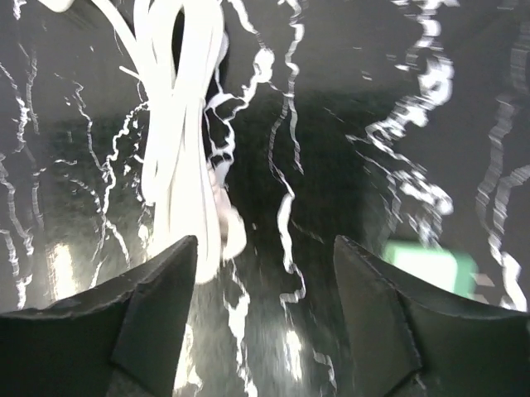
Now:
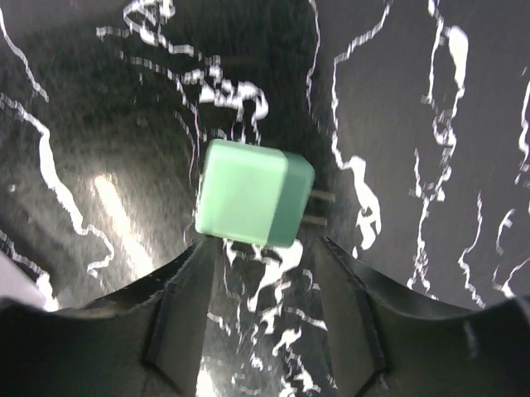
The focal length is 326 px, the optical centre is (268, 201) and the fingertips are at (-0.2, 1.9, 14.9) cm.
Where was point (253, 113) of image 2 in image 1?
[438, 209]
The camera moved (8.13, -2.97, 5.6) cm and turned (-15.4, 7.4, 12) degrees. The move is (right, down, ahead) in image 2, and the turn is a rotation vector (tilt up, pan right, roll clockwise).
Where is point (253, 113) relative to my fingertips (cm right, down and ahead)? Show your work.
Match in image 1: (438, 209)
Lens distortion: small
Without the rotation = (438, 209) rotated by (15.4, -7.4, -12) degrees = (383, 91)
Shift in x = 383 - 253 = 130 px
Pixels from centre = 383 - 268 = 115 px
Depth = (focal length · move right - pixels from centre · move ahead) / shift = (326 · 8.13 - 115 · 5.6) / 130 = (2650.38 - 644) / 130 = 2006.38 / 130 = 15.4 cm
Right of the camera = (x - centre x) · depth / focal length = (253 - 268) · 15.4 / 326 = -0.7 cm
Down from the camera = (y - centre y) · depth / focal length = (113 - 201) · 15.4 / 326 = -4.2 cm
Offset = (right, down, depth) - fingertips = (-0.7, -4.2, 15.4) - (-0.2, 1.9, 14.9) = (-0.5, -6.1, 0.5) cm
Between the fingers? no
